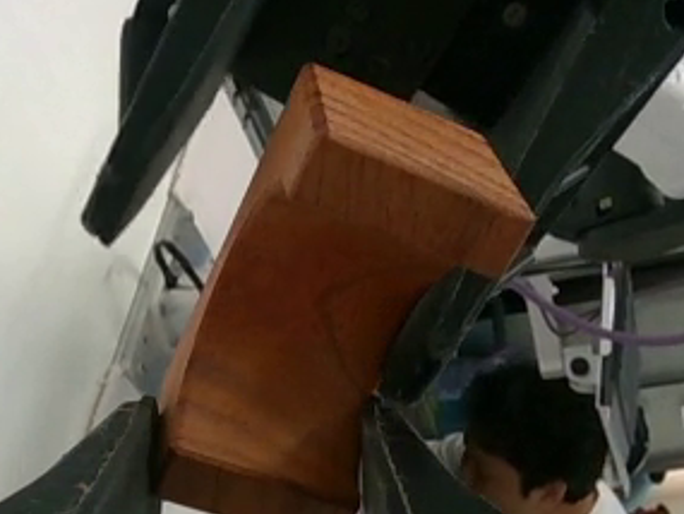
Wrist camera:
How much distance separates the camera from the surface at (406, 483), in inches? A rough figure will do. 4
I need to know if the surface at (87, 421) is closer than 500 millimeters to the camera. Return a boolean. false
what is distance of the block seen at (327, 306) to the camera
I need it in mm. 138
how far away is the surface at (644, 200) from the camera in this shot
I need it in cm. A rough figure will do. 52
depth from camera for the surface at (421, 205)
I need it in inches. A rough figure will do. 5
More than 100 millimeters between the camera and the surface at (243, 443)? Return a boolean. true
